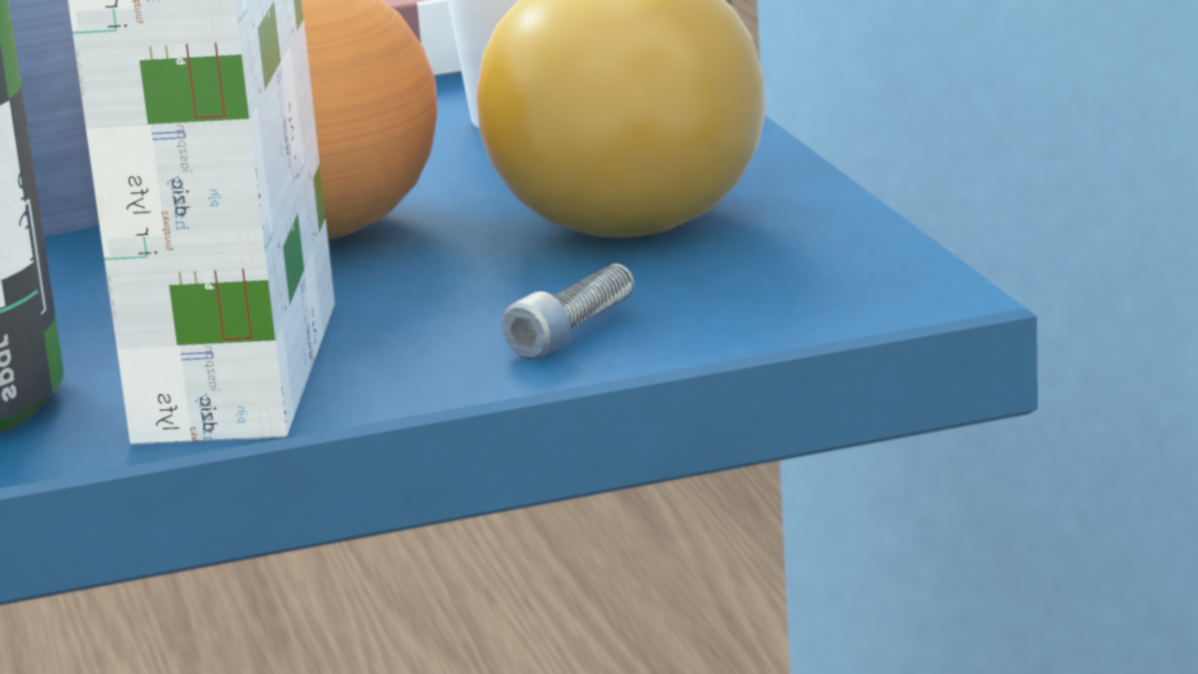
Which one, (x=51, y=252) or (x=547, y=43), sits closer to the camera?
(x=547, y=43)

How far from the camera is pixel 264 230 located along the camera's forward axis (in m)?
0.65

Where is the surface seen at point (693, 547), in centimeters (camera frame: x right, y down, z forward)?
(7.0, 15.4, 202.8)

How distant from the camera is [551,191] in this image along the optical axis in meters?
0.77

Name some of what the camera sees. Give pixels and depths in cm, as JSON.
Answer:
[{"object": "bolt", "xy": [562, 311], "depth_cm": 70.5}]

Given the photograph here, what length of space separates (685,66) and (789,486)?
823mm

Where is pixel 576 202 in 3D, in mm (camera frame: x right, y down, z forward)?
(-6, -37, 764)

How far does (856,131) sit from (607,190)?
61.4 centimetres

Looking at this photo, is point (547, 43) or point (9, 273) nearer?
point (9, 273)

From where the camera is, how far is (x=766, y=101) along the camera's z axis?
1.48 metres

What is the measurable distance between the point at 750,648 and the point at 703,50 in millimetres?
1156

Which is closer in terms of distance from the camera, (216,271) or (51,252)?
(216,271)

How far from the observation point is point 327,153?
0.77 m

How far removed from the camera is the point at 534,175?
0.76 m

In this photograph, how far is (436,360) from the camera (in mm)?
711

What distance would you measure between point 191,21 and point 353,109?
0.450 feet

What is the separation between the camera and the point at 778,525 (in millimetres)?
2052

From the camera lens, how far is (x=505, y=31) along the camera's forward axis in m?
0.77
